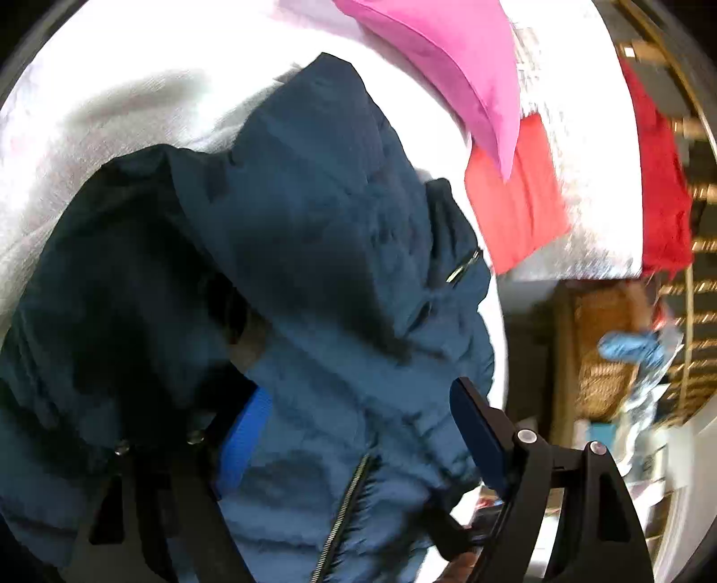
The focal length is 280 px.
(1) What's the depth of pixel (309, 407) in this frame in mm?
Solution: approx. 124 millimeters
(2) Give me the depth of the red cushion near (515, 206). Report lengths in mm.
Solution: approx. 583 millimeters
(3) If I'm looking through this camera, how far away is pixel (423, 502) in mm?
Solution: approx. 224 millimeters
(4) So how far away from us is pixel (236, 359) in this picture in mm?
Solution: approx. 102 millimeters
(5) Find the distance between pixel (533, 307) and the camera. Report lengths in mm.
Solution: approx. 992 millimeters
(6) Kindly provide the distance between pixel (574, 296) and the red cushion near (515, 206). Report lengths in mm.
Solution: approx. 473 millimeters
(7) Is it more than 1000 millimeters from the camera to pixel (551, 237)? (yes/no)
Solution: no
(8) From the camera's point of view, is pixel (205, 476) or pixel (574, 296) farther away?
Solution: pixel (574, 296)
